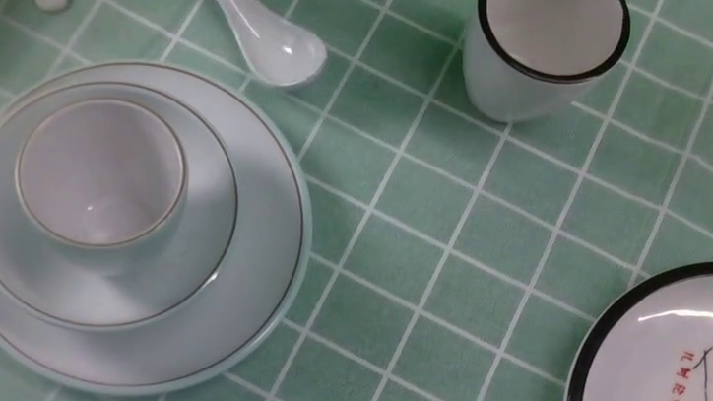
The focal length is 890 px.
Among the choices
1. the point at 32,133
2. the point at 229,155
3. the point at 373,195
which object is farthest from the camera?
the point at 373,195

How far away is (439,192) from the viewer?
500 mm

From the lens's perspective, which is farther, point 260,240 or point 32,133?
point 260,240

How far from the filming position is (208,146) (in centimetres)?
43.5

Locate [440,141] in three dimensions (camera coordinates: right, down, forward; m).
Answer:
(0.047, -0.033, 0.512)

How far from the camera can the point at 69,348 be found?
1.378 feet

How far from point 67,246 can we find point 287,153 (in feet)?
0.46

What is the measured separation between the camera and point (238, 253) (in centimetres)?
44.5

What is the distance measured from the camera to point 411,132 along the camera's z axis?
0.51m

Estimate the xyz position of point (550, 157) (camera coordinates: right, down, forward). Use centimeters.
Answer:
(11.0, -2.4, 51.9)

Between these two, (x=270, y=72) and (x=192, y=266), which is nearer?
(x=192, y=266)

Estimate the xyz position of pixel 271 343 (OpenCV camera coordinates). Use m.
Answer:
(-0.044, 0.074, 0.454)

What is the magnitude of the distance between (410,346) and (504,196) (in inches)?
4.06

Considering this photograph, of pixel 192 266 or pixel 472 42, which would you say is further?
pixel 472 42

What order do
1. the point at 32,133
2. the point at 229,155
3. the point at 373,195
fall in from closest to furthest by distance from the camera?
1. the point at 32,133
2. the point at 229,155
3. the point at 373,195

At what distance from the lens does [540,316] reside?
48.3cm

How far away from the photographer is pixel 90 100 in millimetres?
398

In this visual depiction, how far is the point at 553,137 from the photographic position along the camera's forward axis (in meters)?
0.52

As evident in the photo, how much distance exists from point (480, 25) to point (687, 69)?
16.7cm

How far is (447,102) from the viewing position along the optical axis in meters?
0.52

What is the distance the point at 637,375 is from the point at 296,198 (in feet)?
0.66

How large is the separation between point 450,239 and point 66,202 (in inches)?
8.13

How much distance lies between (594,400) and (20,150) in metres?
0.31
